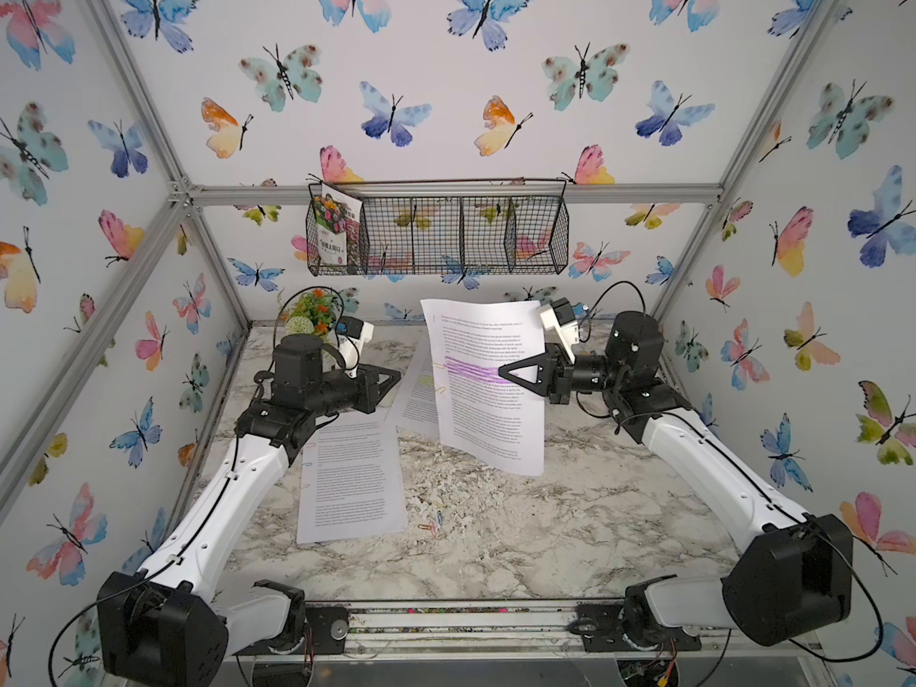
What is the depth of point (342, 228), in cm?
89.8
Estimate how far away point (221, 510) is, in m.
0.457
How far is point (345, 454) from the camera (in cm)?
97.1
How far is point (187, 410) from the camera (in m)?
1.016
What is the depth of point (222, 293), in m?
1.146
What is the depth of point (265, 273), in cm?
114.3
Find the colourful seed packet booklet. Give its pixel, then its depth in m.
(332, 221), 0.914 m
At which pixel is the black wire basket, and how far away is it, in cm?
(415, 228), 100.1 cm
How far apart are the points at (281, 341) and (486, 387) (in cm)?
32.3
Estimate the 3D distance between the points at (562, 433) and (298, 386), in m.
0.668
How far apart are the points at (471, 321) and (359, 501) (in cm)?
47.3
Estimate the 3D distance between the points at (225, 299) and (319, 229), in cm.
39.4
